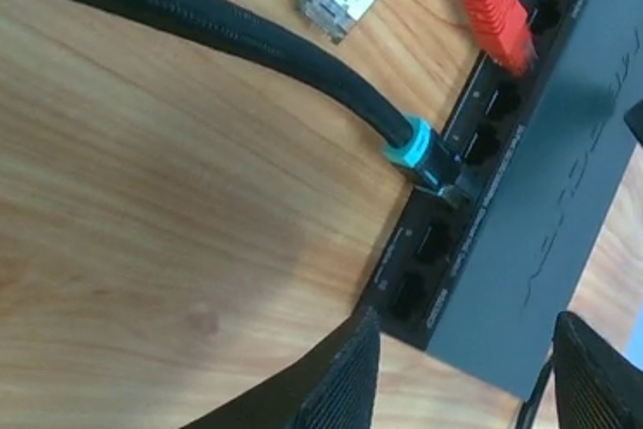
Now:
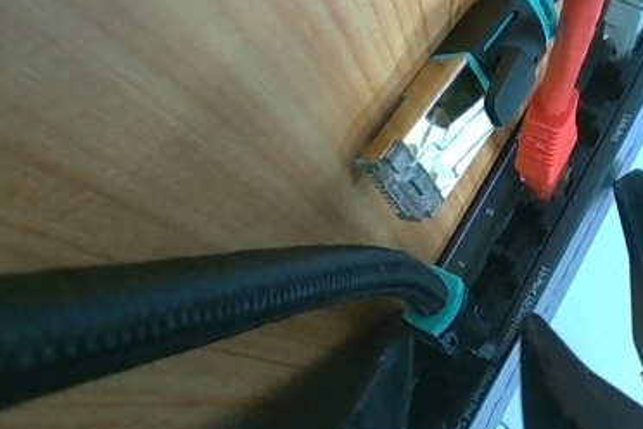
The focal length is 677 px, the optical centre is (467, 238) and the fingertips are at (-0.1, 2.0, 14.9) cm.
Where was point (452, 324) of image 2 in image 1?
[425, 158]
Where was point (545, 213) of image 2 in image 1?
[519, 86]
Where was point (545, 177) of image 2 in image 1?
[500, 46]
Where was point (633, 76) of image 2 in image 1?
out of view
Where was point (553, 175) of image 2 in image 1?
[508, 44]
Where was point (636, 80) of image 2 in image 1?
out of view
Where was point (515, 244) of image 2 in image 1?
[498, 109]
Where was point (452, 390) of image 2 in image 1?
[453, 231]
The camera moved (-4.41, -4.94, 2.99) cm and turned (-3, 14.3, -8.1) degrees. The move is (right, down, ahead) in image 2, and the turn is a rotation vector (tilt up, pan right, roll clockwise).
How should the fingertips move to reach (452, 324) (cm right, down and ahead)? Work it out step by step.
Match in image 1: (425, 158)
Lens distortion: small
Without the rotation = (425, 158) rotated by (3, -14.3, 8.1) degrees = (264, 99)
Parallax in y = 99 − 324 = -225 px
Pixels from centre = 99 − 238 = -139 px
Depth = (focal length × move down − pixels from centre × move ahead) / parallax = (677 × (-4.94) − (-139) × 2.99) / (-225) = (-3344.38 − (-415.61)) / (-225) = -2928.77 / (-225) = 13.0 cm
Right of the camera = (x − centre x) × depth / focal length = (452 − 467) × 13.0 / 677 = -0.3 cm
Down from the camera = (y − centre y) × depth / focal length = (324 − 238) × 13.0 / 677 = 1.7 cm
Offset = (right, down, depth) − fingertips = (-0.3, 1.7, 13.0) − (-0.1, 2.0, 14.9) = (-0.2, -0.3, -1.9) cm
Between the fingers? maybe
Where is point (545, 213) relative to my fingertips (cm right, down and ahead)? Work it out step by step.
Match in image 1: (519, 86)
Lens distortion: small
Without the rotation = (519, 86) rotated by (3, -14.3, 8.1) degrees = (373, 44)
Parallax in x = 373 − 545 = -172 px
Pixels from centre = 373 − 467 = -94 px
Depth = (focal length × move right − pixels from centre × move ahead) / parallax = (677 × (-4.41) − (-94) × 2.99) / (-172) = (-2985.57 − (-281.06)) / (-172) = -2704.51 / (-172) = 15.7 cm
Right of the camera = (x − centre x) × depth / focal length = (545 − 467) × 15.7 / 677 = 1.8 cm
Down from the camera = (y − centre y) × depth / focal length = (213 − 238) × 15.7 / 677 = -0.6 cm
Offset = (right, down, depth) − fingertips = (1.8, -0.6, 15.7) − (-0.1, 2.0, 14.9) = (1.9, -2.6, 0.8) cm
Between the fingers? no
